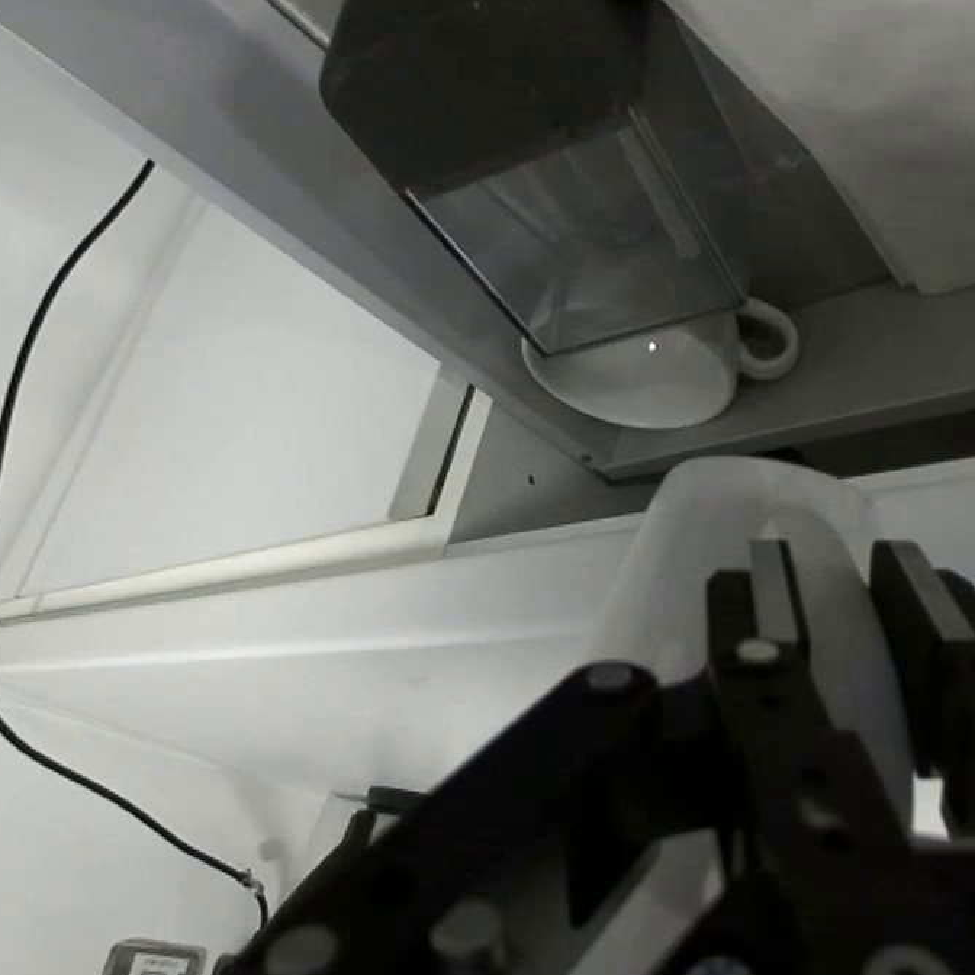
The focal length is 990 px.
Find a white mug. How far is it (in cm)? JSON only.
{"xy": [655, 379], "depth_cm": 47.5}
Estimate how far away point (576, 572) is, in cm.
34.0
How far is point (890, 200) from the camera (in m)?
0.37
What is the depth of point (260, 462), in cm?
59.0
